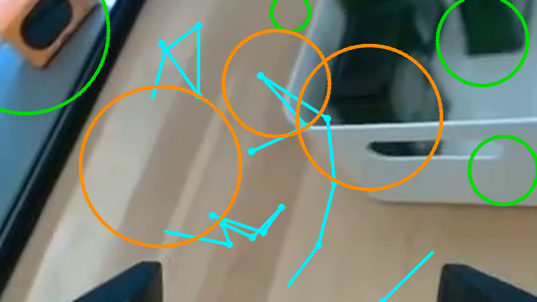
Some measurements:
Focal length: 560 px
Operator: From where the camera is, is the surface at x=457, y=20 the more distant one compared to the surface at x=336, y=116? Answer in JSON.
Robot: {"value": true}
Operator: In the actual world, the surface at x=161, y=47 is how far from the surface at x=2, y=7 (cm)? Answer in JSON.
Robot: {"value_cm": 244.9}
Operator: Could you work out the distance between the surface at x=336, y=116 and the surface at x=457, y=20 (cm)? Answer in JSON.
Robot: {"value_cm": 14.1}
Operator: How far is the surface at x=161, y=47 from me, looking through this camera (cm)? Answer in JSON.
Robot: {"value_cm": 51.0}
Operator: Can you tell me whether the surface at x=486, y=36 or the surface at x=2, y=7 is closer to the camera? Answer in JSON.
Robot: {"value": "surface at x=486, y=36"}
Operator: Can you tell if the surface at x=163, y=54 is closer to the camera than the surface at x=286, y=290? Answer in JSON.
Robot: {"value": false}
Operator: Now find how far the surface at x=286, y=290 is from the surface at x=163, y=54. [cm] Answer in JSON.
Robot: {"value_cm": 27.7}
